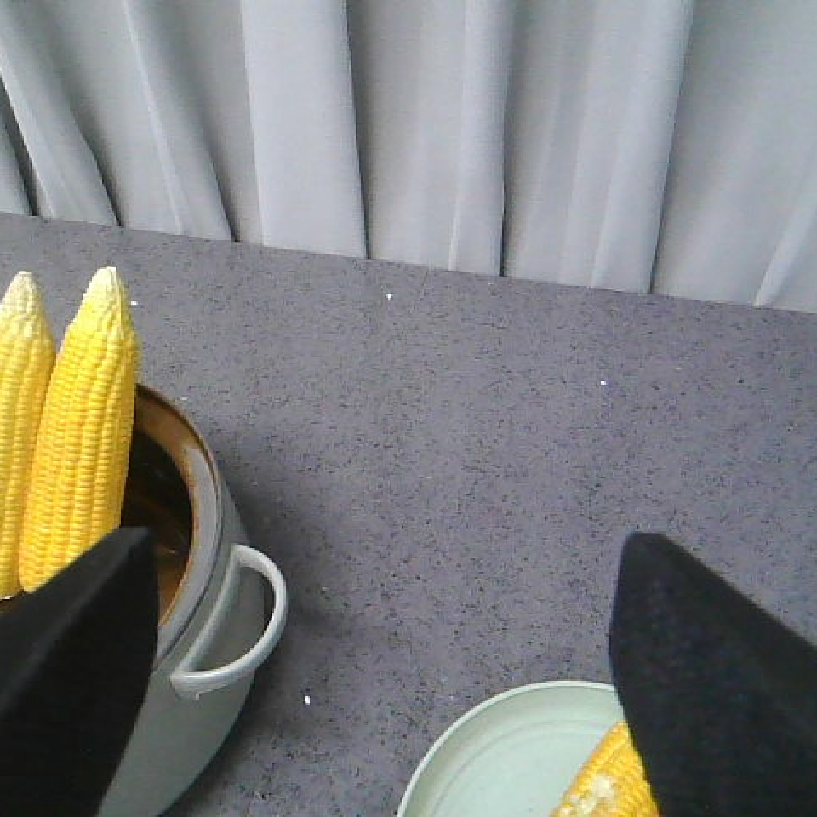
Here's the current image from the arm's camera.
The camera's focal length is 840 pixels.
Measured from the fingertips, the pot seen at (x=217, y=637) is 29.4 centimeters away.
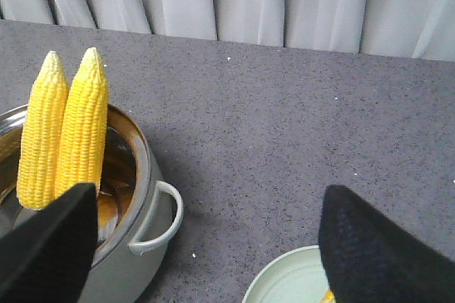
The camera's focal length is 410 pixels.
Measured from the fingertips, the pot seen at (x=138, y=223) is 27.7 centimeters away.
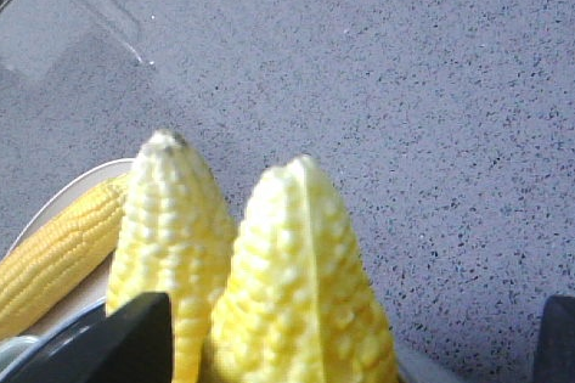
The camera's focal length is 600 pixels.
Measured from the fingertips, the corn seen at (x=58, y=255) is 36.0 centimeters away.
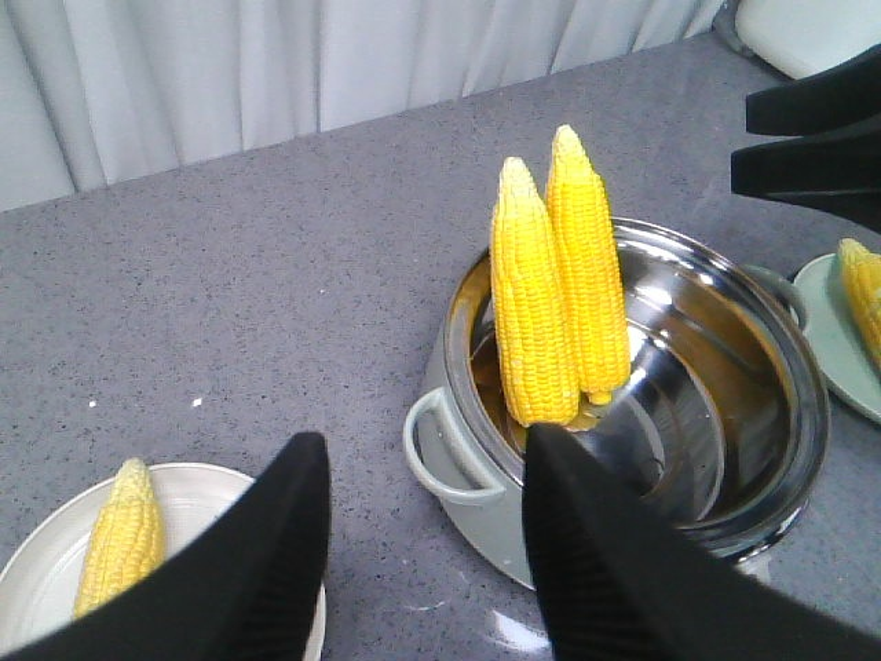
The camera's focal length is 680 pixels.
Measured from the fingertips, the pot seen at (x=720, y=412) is 39.8 centimeters away.
